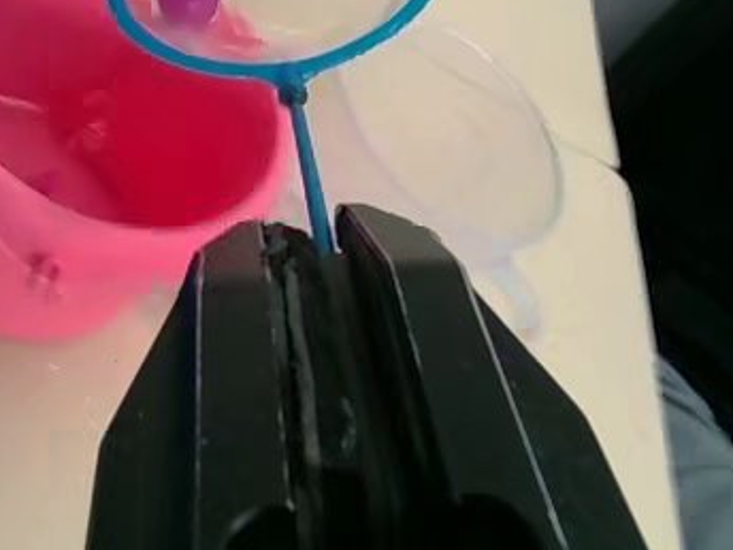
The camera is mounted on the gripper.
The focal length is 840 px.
What is the distance between the camera and the spot at (275, 342) in m?

0.068

How far is the spot at (148, 365) from me, looking through this camera in m?

0.069

Determine the additional camera distance of the spot at (642, 438) over the spot at (489, 354). Measure in m.

0.356

From this vantage point, how far off is the spot at (71, 233) in m?

0.184

Say the depth of the spot at (399, 395). Measure in m.

0.067

From where this photo was taken, how far away is the spot at (491, 354) in m?

0.069

